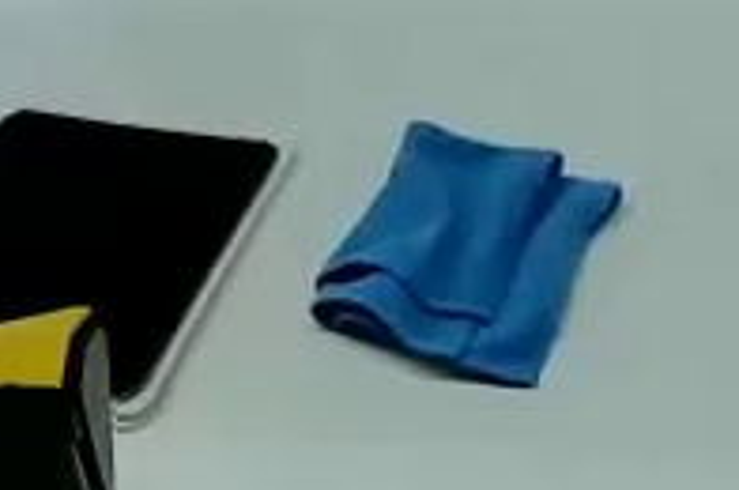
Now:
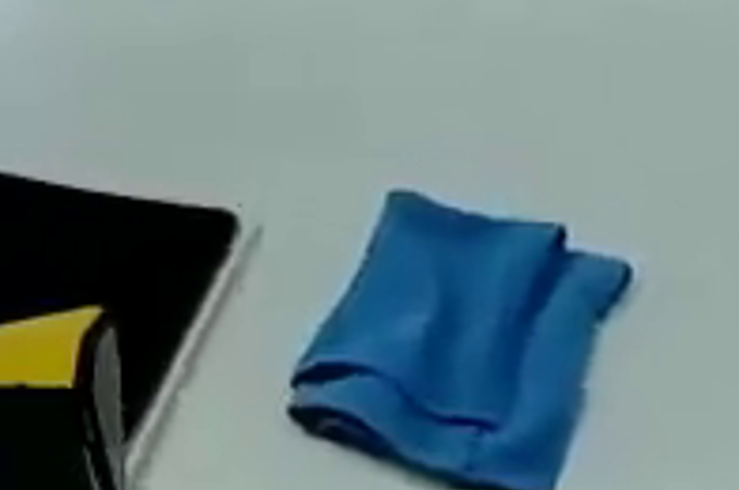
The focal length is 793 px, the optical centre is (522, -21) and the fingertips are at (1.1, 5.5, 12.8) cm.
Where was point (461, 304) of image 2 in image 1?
[467, 218]
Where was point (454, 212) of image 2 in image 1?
[465, 141]
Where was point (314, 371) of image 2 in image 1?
[337, 272]
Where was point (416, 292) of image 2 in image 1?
[429, 208]
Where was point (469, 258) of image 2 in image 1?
[477, 179]
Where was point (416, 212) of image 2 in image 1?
[432, 141]
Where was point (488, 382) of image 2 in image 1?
[487, 283]
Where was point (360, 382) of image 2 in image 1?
[375, 281]
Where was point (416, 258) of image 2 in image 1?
[431, 179]
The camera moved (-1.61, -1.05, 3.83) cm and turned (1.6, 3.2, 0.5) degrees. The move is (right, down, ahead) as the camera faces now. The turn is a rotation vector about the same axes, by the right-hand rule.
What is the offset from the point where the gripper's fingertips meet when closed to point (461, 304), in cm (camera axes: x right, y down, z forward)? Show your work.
Same point in image 1: (467, 218)
Lens distortion: too large to triangulate
Depth by eye ≈ 25.6 cm
Right of the camera ≈ -2.1 cm
Down from the camera ≈ 11.2 cm
From the fingertips = (right, down, depth) - fingertips = (-2.1, 11.2, 25.6) - (1.1, 5.5, 12.8) = (-3.2, 5.7, 12.8) cm
If I closed now, would that point be between the fingertips? no
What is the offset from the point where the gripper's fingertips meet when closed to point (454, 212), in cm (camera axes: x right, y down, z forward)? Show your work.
Same point in image 1: (465, 141)
Lens distortion: too large to triangulate
Depth by eye ≈ 29.3 cm
Right of the camera ≈ -2.6 cm
Down from the camera ≈ 8.9 cm
From the fingertips = (right, down, depth) - fingertips = (-2.6, 8.9, 29.3) - (1.1, 5.5, 12.8) = (-3.7, 3.4, 16.5) cm
If I closed now, would that point be between the fingertips? no
